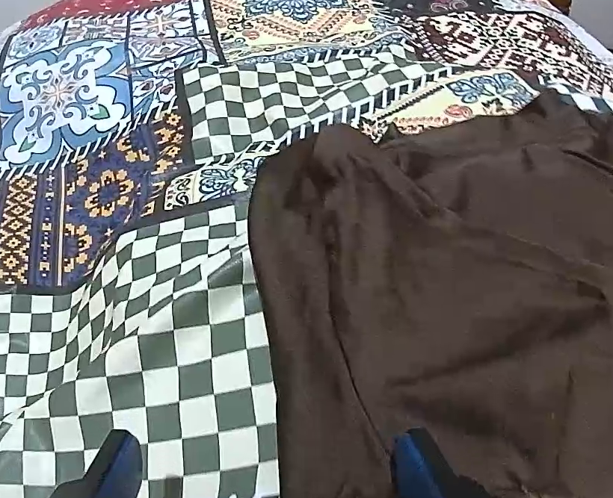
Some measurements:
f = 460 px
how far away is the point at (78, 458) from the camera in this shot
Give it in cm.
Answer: ~15.3 centimetres.
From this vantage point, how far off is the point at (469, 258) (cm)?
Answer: ~16.7 centimetres.
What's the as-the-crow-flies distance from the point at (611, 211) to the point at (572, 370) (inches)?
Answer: ~3.5 inches.
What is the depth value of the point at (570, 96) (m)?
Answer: ~0.246 metres.
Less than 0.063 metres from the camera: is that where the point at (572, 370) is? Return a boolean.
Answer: False
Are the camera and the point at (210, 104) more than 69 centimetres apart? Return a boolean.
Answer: False
